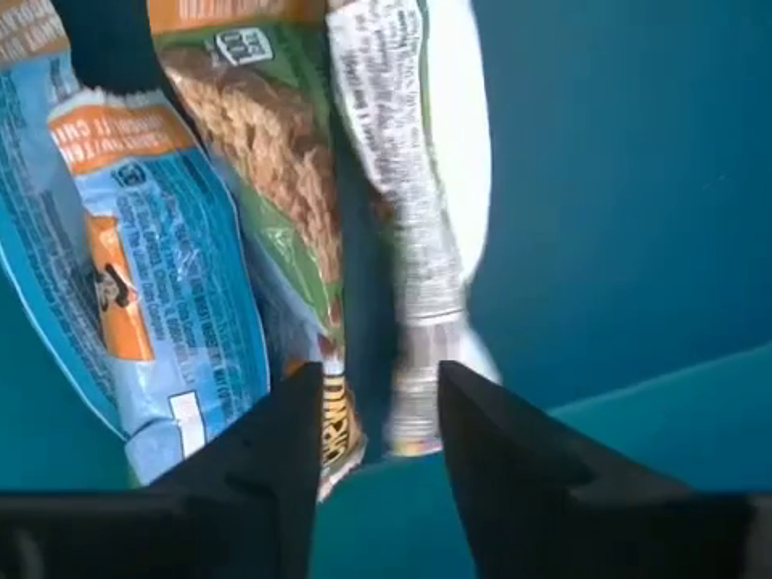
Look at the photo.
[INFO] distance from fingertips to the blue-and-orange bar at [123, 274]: 5.5 centimeters
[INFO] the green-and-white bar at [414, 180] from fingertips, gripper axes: 0.7 centimeters right, then 3.9 centimeters up, then 1.8 centimeters forward
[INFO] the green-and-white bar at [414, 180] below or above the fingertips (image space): above
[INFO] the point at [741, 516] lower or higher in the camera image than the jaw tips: lower
